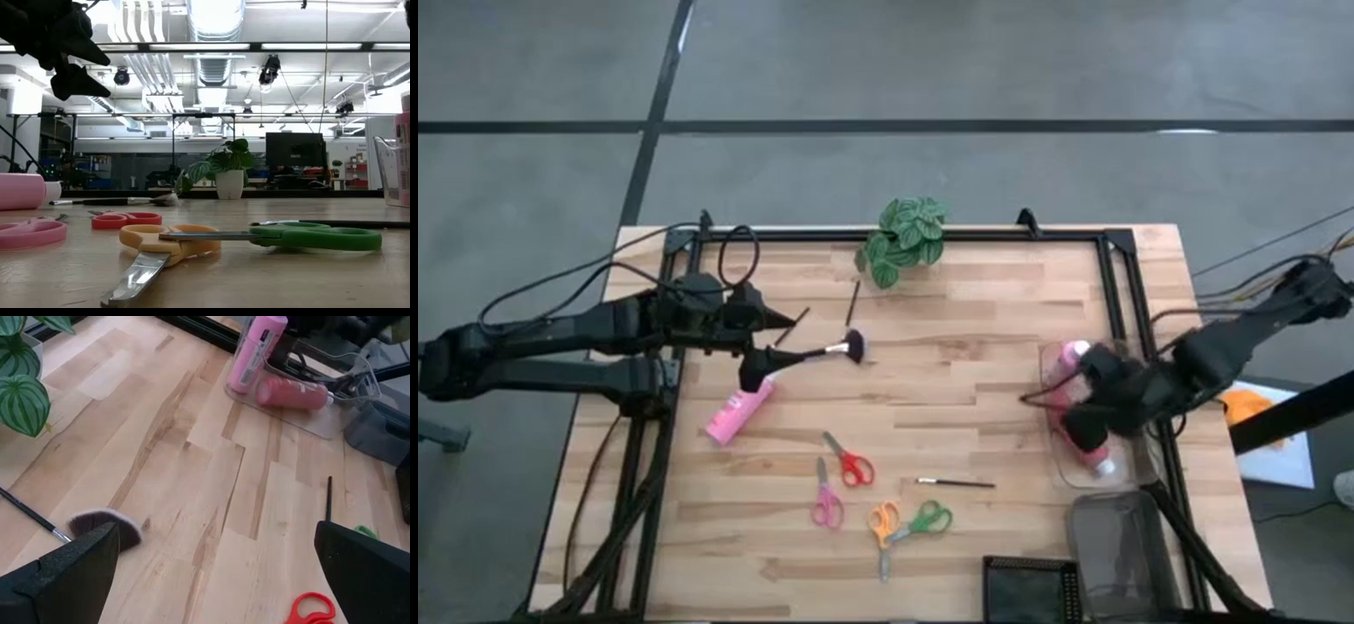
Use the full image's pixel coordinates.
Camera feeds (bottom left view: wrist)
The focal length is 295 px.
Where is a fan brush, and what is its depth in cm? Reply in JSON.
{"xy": [127, 534], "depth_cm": 29.5}
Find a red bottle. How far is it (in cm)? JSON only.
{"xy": [290, 393], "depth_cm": 52.7}
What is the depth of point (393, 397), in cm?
61.3
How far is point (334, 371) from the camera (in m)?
0.708
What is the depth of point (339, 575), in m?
0.092
